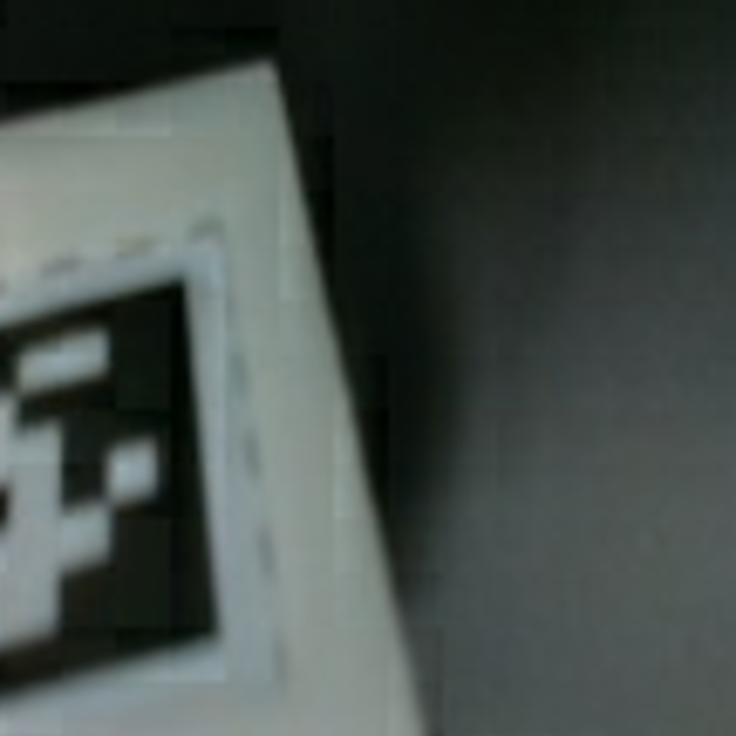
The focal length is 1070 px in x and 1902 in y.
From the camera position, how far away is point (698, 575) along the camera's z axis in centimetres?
10.7

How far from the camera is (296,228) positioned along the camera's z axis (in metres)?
0.067

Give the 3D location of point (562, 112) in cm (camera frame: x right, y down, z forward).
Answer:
(1.6, -1.2, 8.9)

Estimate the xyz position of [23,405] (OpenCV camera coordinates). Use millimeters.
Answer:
(-19, 1, 58)

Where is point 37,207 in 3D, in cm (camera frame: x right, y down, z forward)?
(-2.2, -0.6, 7.0)

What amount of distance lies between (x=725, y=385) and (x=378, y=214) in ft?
0.112

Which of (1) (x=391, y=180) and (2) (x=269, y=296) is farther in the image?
(1) (x=391, y=180)

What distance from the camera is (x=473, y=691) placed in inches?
4.13

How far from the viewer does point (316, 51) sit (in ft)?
0.271

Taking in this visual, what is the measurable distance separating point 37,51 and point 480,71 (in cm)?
3.4

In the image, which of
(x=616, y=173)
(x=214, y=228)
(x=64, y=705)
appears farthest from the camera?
(x=616, y=173)

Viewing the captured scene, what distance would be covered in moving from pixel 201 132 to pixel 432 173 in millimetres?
22

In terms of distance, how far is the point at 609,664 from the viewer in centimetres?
10.7

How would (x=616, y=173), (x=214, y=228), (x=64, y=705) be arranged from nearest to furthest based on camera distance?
(x=64, y=705) < (x=214, y=228) < (x=616, y=173)

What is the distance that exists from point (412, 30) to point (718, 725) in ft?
0.180

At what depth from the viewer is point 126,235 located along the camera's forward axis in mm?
68

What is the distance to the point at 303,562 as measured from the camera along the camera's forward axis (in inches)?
2.01

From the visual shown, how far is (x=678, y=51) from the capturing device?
0.294ft

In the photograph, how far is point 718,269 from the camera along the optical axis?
97 millimetres

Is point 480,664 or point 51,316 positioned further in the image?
point 480,664
